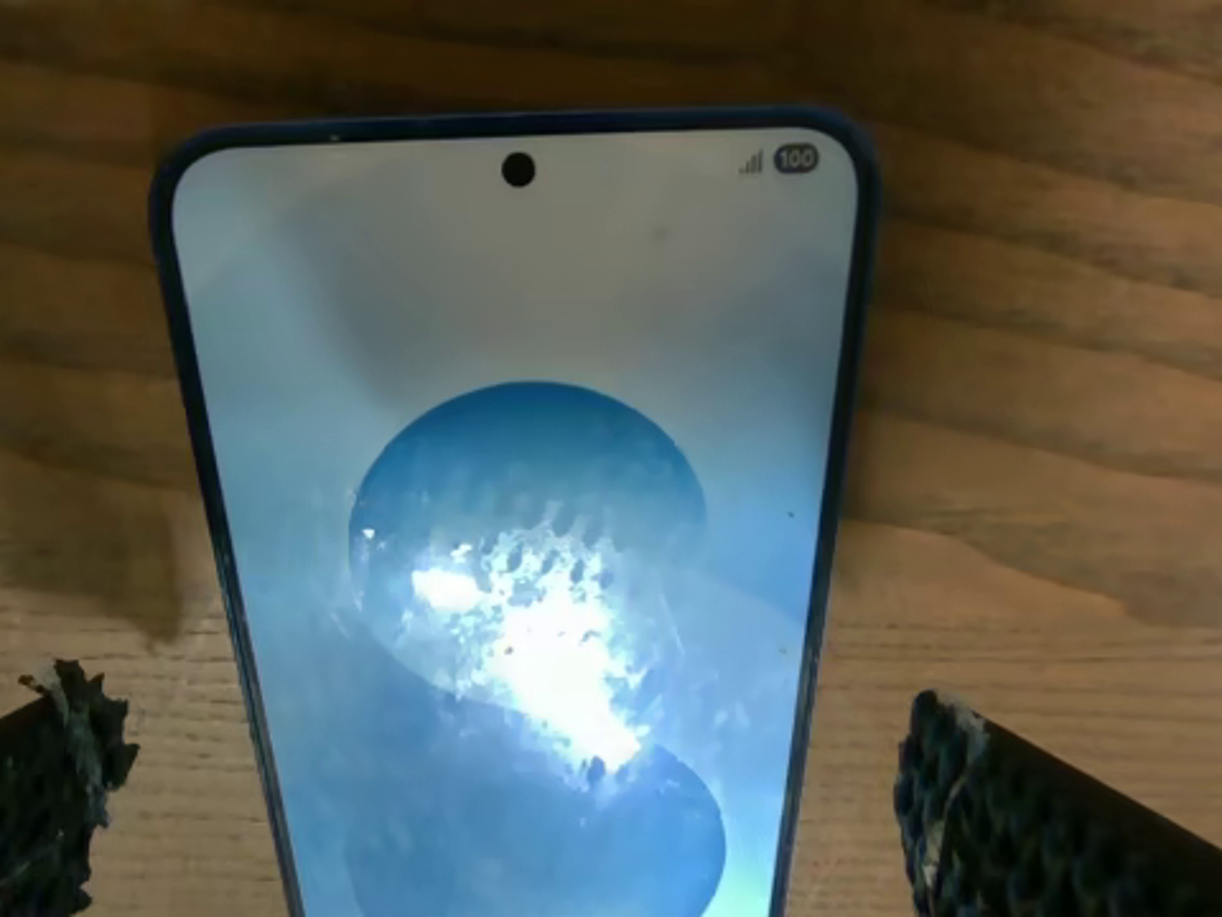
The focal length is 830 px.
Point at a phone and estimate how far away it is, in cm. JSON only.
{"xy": [515, 309], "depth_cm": 9.1}
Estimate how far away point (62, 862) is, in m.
0.09
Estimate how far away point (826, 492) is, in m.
0.10
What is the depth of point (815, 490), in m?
0.10
